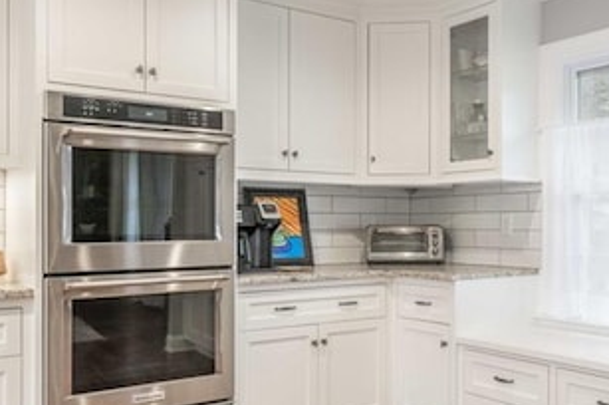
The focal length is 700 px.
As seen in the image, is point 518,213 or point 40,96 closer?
point 40,96

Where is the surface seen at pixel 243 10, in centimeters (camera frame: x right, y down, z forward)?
(-31, -100, 380)

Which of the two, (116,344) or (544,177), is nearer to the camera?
(116,344)

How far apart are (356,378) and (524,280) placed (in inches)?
41.0

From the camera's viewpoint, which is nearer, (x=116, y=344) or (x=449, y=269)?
(x=116, y=344)

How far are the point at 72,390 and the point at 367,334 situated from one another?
1.49 m

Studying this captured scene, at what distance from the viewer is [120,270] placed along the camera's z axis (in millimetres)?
3013

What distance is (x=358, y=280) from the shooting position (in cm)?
371

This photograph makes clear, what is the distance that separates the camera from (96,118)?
2987 mm

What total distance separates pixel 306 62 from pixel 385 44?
497 millimetres

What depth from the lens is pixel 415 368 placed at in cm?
367

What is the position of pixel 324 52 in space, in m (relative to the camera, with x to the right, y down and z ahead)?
(0.13, -0.85, 4.05)

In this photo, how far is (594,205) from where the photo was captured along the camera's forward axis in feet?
11.1

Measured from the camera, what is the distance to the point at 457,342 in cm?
342

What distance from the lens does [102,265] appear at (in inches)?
117

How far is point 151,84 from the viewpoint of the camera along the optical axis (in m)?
3.13

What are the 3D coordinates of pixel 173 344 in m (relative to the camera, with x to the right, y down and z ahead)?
(-0.56, 0.62, 3.15)

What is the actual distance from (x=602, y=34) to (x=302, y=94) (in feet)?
5.34

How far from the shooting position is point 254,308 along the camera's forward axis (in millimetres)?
3418

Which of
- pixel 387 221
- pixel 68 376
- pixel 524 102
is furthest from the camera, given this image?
pixel 387 221

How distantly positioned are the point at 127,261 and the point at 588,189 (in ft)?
7.27

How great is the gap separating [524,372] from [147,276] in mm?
1700

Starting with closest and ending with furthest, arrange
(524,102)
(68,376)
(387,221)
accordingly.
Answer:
(68,376)
(524,102)
(387,221)
